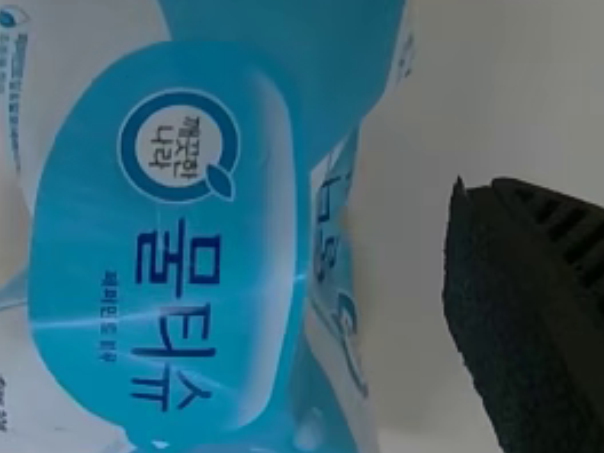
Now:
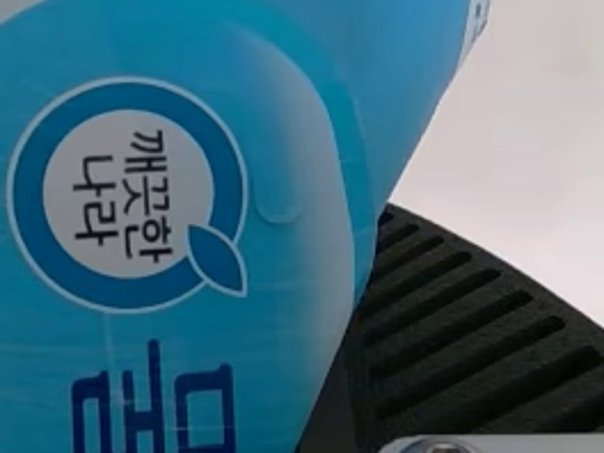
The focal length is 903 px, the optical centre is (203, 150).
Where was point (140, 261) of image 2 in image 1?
moved
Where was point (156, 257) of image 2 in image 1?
moved
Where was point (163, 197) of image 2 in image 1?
moved
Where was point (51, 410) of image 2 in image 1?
moved
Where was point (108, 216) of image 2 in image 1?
moved
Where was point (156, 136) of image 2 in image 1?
moved
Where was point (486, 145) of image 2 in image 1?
out of view
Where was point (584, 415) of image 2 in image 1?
on the gripper
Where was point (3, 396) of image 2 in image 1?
moved
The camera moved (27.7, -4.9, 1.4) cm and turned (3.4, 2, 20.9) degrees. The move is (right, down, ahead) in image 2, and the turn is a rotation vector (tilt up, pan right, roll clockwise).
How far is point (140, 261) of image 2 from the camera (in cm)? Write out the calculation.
In image 1: it moved, so can't triangulate
Depth by eye ~ 7.4 cm
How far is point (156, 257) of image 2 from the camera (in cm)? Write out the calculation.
In image 1: it moved, so can't triangulate
Depth by eye ~ 7.4 cm
